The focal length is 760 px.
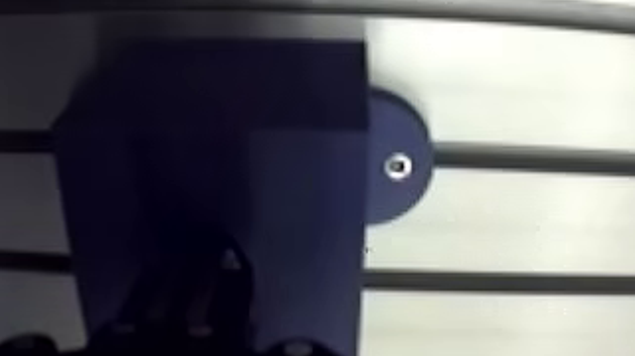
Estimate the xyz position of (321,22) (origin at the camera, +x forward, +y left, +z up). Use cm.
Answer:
(22.7, -0.1, 4.7)

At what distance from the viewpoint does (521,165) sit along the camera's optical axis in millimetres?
249

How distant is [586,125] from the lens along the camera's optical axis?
0.24 meters

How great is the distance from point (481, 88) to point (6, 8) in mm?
157

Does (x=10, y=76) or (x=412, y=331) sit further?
(x=412, y=331)

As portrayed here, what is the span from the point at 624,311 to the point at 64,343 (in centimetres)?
22.2

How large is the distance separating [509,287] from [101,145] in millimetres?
164

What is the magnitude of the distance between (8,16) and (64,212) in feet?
0.29

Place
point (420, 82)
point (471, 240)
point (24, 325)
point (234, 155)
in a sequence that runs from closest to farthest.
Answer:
point (234, 155)
point (420, 82)
point (471, 240)
point (24, 325)

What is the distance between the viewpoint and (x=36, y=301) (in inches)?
11.09

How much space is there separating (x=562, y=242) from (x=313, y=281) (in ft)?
0.37

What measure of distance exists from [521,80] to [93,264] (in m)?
0.14

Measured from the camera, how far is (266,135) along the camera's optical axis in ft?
0.56

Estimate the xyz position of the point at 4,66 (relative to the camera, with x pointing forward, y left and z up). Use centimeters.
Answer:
(23.7, 10.5, 3.8)

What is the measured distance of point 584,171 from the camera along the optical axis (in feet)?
0.81

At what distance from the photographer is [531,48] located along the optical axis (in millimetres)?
227

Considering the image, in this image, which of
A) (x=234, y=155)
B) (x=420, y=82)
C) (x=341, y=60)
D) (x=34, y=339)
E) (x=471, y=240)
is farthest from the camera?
(x=471, y=240)

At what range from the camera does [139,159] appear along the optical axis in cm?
17.3

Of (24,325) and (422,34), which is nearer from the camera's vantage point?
(422,34)

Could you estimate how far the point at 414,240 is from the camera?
0.853 ft

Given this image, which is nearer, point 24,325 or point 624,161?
point 624,161

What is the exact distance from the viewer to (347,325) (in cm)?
19.0

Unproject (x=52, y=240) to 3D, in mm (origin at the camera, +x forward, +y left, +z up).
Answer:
(268, 98, -23)
